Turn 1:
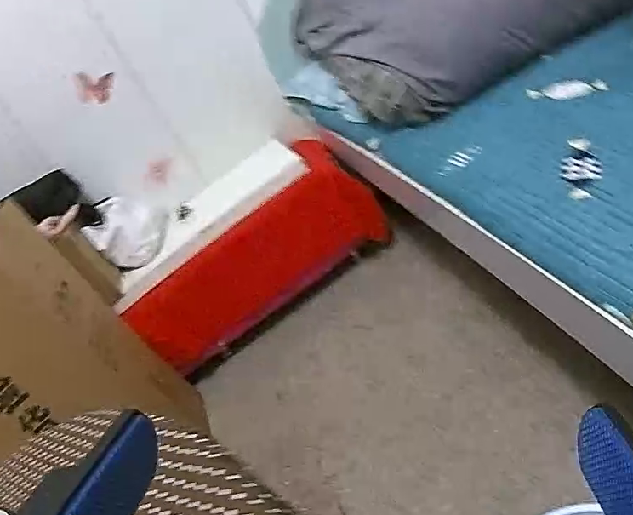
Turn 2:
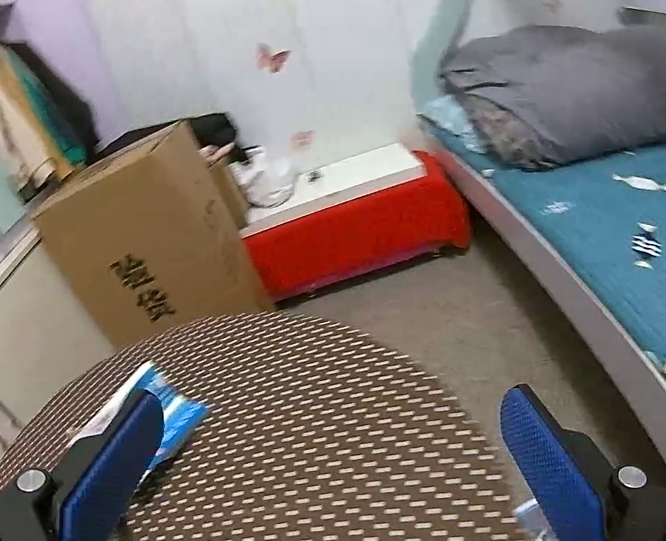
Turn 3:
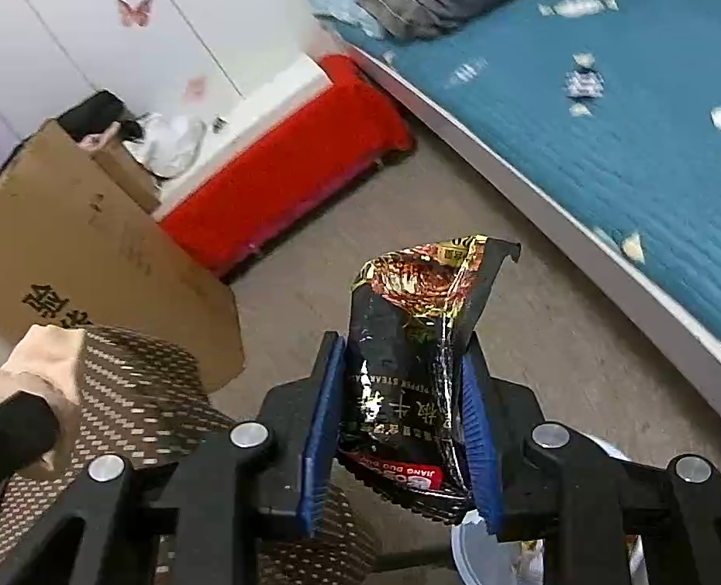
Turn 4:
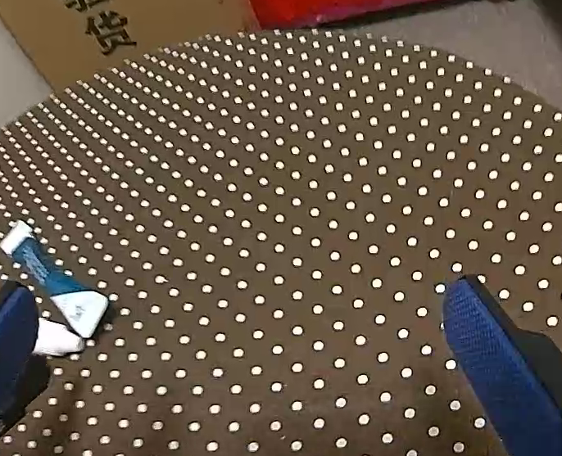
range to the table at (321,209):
0.2 meters
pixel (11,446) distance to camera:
0.2 meters
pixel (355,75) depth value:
0.3 meters
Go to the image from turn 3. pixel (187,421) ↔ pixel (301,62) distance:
1.4 meters
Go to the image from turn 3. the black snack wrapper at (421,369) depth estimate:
0.1 meters
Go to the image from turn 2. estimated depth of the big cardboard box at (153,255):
1.0 meters
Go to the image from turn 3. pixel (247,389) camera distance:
1.3 meters
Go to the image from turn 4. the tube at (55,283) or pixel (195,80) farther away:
Pixel (195,80)
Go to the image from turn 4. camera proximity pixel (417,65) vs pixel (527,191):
Pixel (527,191)
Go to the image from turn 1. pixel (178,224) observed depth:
1.6 meters
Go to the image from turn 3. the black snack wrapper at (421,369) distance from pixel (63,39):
1.7 meters
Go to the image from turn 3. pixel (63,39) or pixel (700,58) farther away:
Pixel (63,39)
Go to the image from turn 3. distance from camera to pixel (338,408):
0.1 meters
